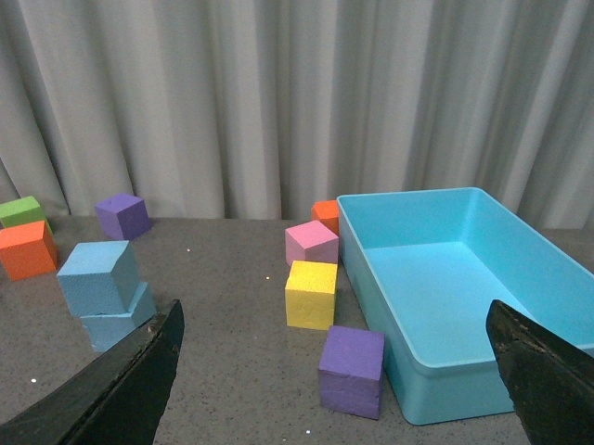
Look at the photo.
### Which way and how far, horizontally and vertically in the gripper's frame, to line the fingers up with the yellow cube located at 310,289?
0.01m to the right, 0.21m down

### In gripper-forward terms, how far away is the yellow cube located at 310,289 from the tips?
0.27m

